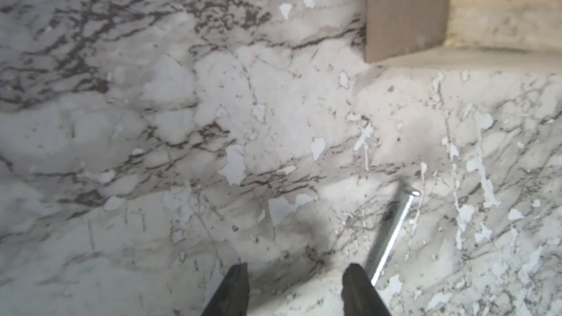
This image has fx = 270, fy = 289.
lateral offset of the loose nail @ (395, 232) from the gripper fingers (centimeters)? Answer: For the loose nail @ (395, 232): 4.3 centimeters to the right.
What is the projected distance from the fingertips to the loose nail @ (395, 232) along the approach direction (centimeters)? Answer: Close to 1.7 centimeters.
